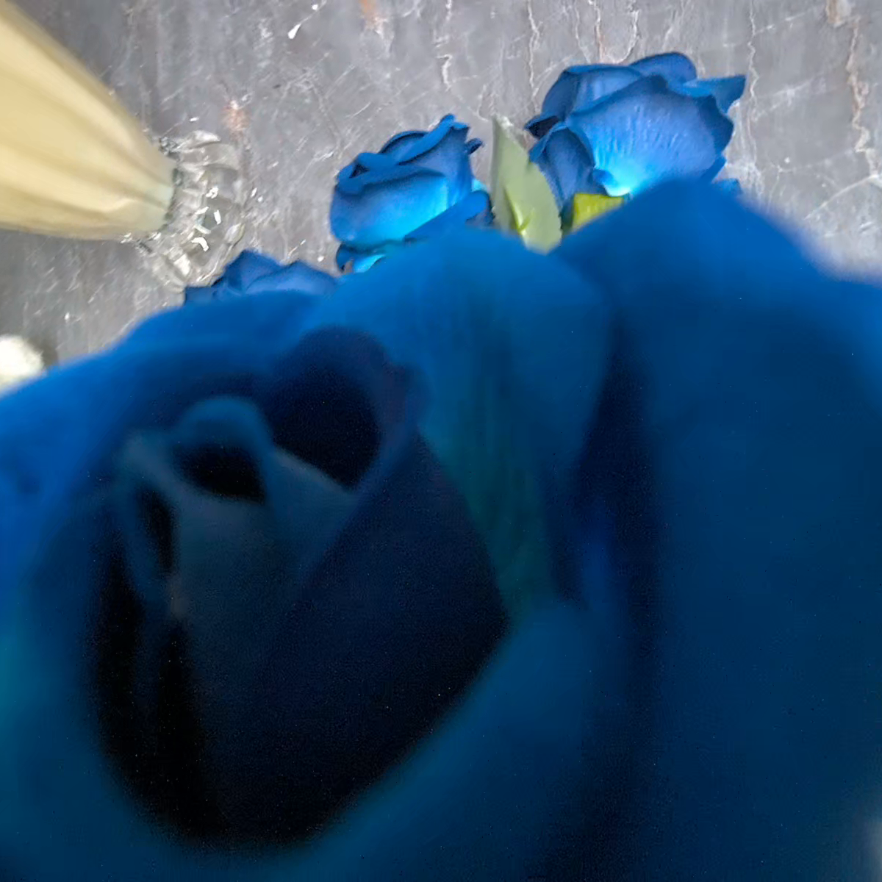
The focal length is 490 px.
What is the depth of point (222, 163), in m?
0.30
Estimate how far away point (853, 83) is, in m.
0.16
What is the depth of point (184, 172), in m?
0.29
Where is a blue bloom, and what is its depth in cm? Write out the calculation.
Pixel: (410, 194)
Edge pixels: (330, 219), (470, 168)
Size in pixels = sqrt((470 - 330)^2 + (219 - 168)^2) = 149 px
Physical size: about 5.5 cm
Distance = focal length * physical size / size in pixels = 490 * 5.5 / 149 = 18.1 cm
